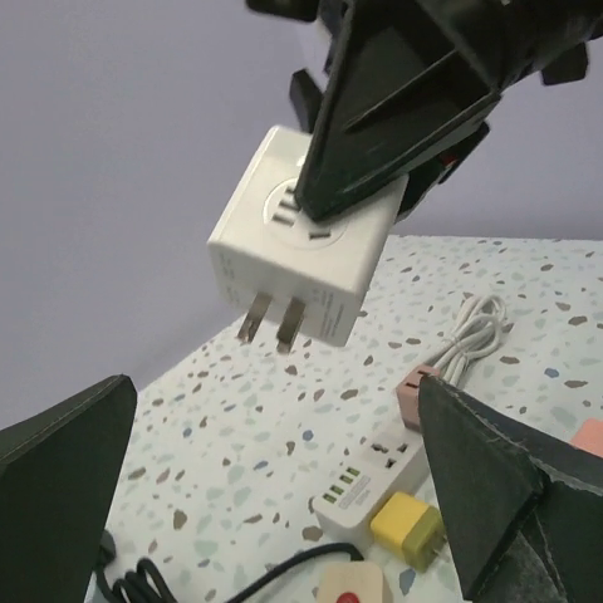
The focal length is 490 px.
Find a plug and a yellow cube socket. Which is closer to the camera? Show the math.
Plug: at (300, 273), depth ~ 16.7 cm
Yellow cube socket: at (410, 528), depth ~ 35.3 cm
Comparison: 16.7 < 35.3
Closer to the camera: plug
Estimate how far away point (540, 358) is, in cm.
50.5
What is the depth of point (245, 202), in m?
0.177
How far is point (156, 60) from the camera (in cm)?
67.6
